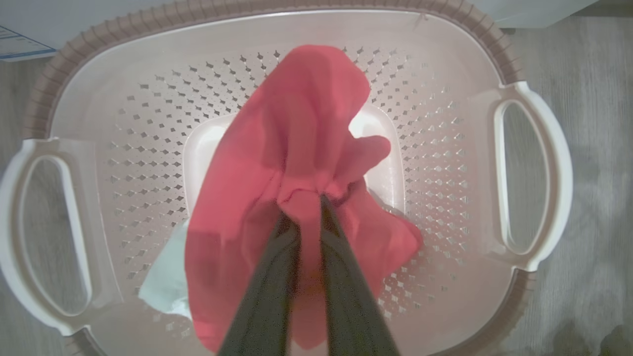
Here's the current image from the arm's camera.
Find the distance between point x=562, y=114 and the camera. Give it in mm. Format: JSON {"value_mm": 353}
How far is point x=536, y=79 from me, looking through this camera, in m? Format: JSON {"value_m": 0.342}
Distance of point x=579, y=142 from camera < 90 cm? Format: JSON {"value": true}
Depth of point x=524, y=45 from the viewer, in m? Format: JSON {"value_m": 0.335}
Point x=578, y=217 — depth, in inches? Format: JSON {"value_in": 14.7}
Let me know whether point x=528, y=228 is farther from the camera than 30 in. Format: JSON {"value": false}
